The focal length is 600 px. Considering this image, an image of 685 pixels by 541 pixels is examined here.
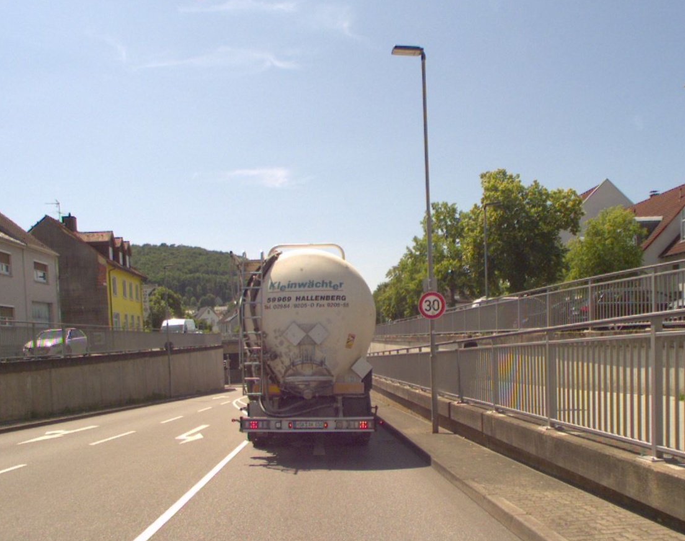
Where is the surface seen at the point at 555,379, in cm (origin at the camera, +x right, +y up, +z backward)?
(268, -137, -760)

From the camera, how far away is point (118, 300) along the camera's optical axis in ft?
178

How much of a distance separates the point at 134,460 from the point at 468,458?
5881mm

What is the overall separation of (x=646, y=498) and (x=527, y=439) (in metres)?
2.97

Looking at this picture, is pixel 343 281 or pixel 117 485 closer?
pixel 117 485

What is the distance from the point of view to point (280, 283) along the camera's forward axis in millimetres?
10456

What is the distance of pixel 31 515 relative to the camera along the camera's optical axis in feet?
19.8

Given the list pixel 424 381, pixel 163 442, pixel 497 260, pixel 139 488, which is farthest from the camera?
pixel 497 260

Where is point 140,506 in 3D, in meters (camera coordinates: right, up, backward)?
(-2.35, -2.69, -6.55)

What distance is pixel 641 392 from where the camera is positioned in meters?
5.59

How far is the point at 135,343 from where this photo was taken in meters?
31.8

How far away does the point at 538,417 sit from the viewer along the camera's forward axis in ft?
26.8

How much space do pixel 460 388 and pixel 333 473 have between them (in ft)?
15.3

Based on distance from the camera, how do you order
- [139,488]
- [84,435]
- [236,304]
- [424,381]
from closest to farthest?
[139,488] → [236,304] → [84,435] → [424,381]

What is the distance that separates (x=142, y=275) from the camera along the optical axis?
2464 inches

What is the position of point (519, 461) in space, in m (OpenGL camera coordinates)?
(2.53, -2.72, -8.45)

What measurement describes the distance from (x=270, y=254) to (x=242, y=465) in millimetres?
3805

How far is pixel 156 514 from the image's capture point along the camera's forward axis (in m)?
6.14

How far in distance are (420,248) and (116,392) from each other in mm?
23423

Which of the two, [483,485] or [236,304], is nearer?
[483,485]

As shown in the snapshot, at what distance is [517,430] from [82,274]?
162 ft

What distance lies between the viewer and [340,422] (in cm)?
998

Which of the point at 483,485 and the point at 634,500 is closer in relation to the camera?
the point at 634,500
